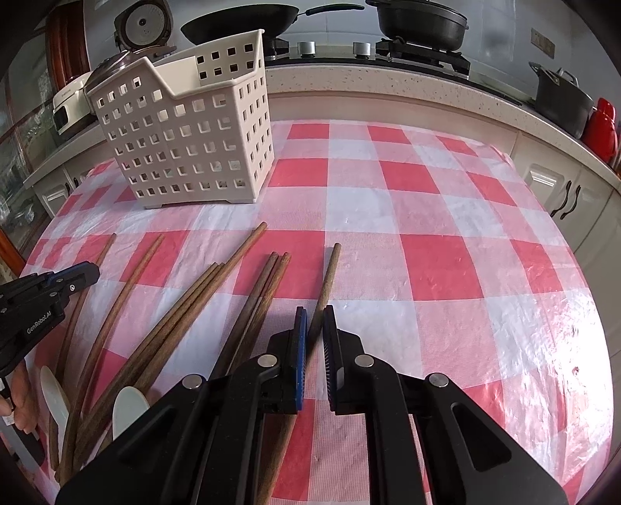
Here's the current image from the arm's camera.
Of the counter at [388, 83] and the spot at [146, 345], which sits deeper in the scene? the counter at [388, 83]
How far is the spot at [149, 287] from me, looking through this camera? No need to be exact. about 149 mm
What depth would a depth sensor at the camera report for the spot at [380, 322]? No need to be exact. about 129 mm
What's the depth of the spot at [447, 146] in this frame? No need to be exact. about 283 mm
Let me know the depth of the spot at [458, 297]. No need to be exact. about 135 mm
